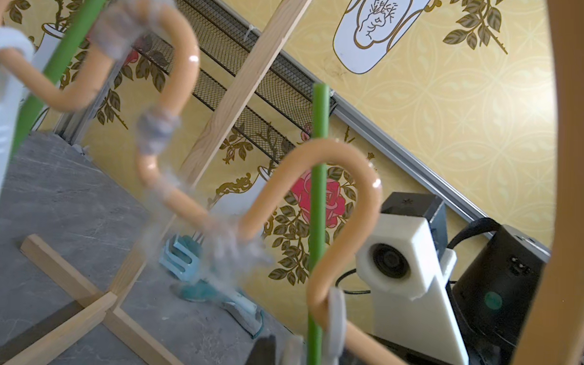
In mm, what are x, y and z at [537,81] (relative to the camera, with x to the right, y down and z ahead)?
(470, -180, 592)

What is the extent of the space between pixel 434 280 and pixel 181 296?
0.490 metres

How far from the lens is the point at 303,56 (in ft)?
2.167

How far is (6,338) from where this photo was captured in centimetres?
34.9

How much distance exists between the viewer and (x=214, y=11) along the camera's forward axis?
63.6 centimetres

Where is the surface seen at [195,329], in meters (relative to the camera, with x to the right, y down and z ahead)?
(-0.151, 0.216, 0.513)

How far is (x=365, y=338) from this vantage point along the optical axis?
0.084 metres

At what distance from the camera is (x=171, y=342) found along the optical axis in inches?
18.39

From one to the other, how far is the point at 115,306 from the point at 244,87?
30.8 centimetres

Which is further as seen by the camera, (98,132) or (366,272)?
(98,132)

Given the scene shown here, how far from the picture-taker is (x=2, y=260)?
1.347ft

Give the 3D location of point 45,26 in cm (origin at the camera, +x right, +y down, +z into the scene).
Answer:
(-43.1, -25.6, 56.7)

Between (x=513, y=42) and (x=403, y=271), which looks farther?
(x=513, y=42)

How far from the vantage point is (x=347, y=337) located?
0.272 feet

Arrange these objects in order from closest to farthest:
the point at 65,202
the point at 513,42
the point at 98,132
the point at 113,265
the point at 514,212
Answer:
the point at 113,265, the point at 65,202, the point at 513,42, the point at 514,212, the point at 98,132

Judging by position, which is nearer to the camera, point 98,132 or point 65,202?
point 65,202

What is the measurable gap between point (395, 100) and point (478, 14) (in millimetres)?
210

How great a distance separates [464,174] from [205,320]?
0.553 metres

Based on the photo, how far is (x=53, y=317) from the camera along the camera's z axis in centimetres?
39.5

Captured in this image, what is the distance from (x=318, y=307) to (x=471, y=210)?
25.55 inches

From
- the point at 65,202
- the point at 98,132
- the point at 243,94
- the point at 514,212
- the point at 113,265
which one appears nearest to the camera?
the point at 243,94

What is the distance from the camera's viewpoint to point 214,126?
14.11 inches

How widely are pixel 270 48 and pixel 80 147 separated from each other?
59.3 centimetres
